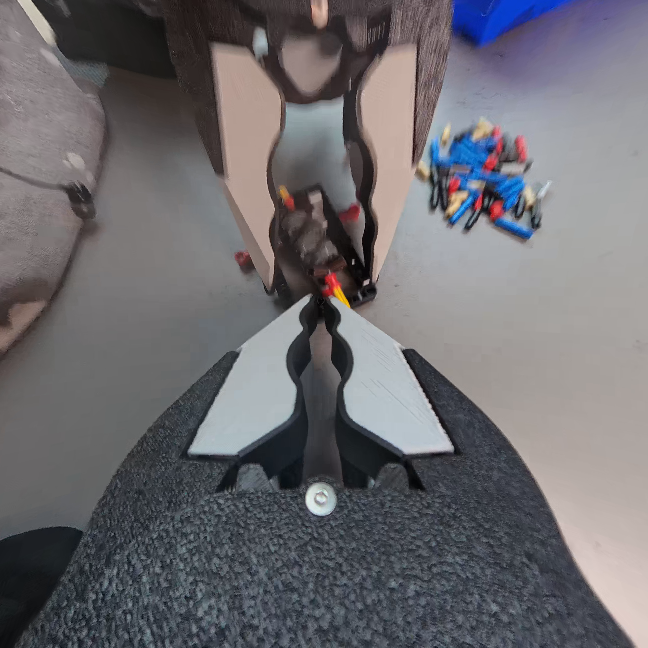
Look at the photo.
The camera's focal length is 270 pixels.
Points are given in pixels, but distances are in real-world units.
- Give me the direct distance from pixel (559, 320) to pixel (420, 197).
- 11.9 cm
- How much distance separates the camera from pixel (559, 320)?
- 16.4 cm
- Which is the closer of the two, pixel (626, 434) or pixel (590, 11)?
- pixel (626, 434)
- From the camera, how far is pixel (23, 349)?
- 16.6 cm
